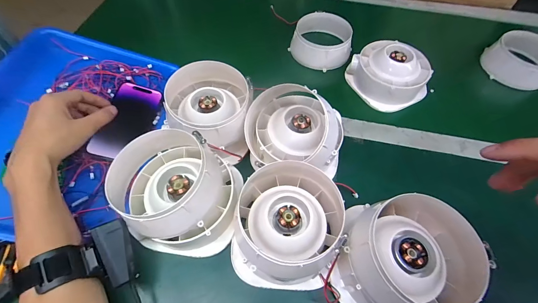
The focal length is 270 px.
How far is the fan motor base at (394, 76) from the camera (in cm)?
51.1
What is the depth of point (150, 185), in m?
0.294
